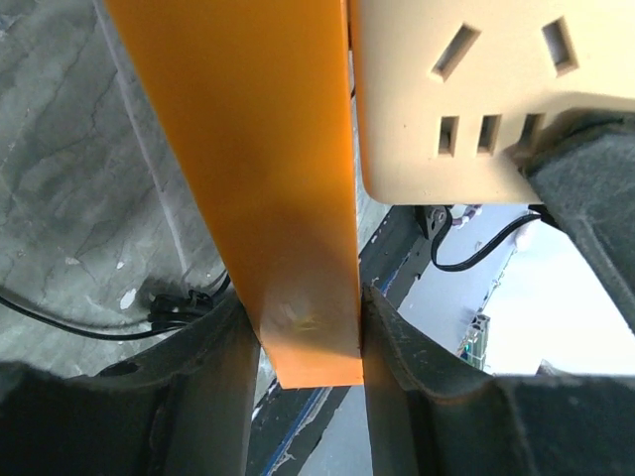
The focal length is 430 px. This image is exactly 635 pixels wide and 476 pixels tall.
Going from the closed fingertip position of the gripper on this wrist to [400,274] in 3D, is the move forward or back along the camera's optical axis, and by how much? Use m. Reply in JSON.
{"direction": "forward", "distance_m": 0.224}

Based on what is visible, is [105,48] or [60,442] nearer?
[60,442]

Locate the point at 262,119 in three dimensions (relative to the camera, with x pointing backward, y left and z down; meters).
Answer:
(-0.068, 0.009, -0.019)

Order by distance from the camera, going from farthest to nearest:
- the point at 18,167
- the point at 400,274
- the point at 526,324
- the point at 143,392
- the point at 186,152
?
1. the point at 526,324
2. the point at 400,274
3. the point at 18,167
4. the point at 186,152
5. the point at 143,392

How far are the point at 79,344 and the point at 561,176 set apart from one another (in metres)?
0.16

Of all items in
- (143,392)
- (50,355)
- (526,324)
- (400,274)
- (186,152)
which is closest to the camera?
(143,392)

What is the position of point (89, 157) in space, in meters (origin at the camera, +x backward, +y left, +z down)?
(-0.135, 0.070, -0.025)

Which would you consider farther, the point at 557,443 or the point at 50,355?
the point at 50,355

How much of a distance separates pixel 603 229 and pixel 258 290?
0.243ft

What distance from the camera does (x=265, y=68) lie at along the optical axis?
6.1 cm

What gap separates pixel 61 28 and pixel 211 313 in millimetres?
87

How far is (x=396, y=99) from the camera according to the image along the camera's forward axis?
64mm

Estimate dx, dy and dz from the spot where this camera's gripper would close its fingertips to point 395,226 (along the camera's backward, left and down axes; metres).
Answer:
(-0.186, -0.063, -0.027)

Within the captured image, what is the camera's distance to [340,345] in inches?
5.22

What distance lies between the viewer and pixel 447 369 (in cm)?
7.6

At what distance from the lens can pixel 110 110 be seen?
0.13 meters

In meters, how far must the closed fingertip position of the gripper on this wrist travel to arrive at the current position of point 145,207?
0.07

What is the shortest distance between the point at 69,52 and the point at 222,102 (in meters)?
0.08

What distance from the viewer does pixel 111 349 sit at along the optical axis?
0.544ft

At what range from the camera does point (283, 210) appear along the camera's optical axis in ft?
0.28

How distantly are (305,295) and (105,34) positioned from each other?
96mm

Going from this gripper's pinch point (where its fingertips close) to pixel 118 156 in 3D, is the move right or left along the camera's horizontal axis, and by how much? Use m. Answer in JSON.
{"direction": "left", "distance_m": 0.064}

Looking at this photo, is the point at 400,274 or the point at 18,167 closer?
the point at 18,167

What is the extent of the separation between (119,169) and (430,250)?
32.3 cm

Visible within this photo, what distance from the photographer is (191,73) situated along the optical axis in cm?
6.2

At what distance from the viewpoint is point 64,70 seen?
121 mm

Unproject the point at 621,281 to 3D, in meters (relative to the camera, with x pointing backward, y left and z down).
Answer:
(-0.076, -0.056, 0.008)
